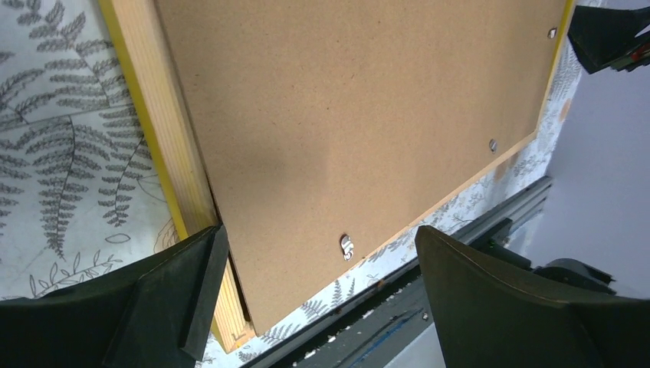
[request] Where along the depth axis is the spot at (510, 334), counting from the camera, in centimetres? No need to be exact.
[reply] That's 7 centimetres.
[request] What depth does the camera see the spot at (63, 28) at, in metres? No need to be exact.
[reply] Around 0.11 metres.
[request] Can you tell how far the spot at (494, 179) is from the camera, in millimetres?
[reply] That's 433 millimetres.
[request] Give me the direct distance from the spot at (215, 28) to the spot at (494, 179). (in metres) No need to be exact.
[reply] The distance is about 0.41 metres.
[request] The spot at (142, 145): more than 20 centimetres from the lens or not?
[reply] Nope.
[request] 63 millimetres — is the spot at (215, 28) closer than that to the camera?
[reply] Nope.
